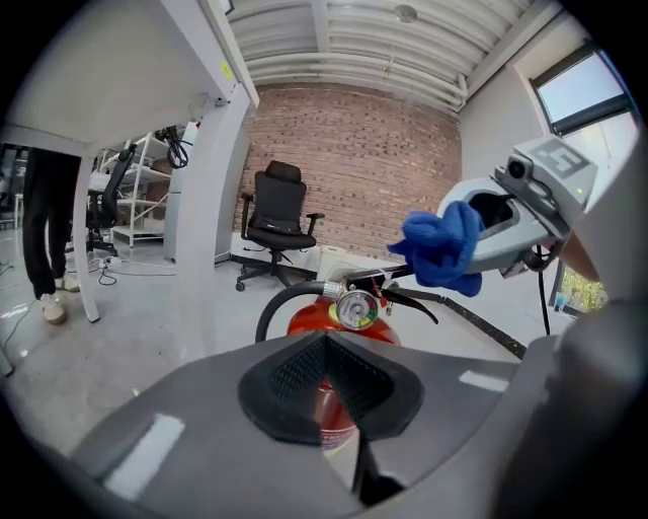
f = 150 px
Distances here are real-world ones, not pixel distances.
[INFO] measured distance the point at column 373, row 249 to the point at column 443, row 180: 1.23 metres.
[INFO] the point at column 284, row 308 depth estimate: 0.93 metres.
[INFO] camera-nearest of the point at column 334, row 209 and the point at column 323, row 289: The point at column 323, row 289.
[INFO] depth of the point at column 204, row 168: 0.18 metres.
